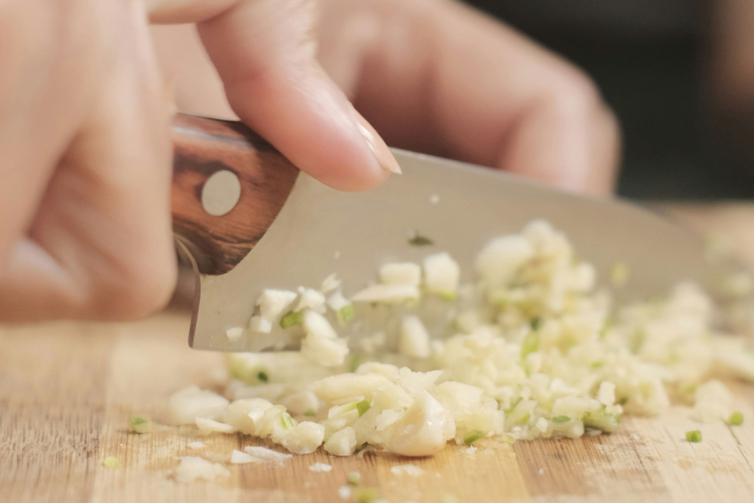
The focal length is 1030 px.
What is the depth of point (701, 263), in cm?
34.5
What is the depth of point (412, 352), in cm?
28.2
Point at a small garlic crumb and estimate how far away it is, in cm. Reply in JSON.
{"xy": [198, 469], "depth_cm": 23.1}
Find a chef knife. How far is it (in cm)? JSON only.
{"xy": [375, 227], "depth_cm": 27.1}
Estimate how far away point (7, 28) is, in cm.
19.1
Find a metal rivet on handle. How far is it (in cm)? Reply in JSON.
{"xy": [221, 192], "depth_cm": 24.2}
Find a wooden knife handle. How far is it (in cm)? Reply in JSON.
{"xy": [252, 179], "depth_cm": 24.7}
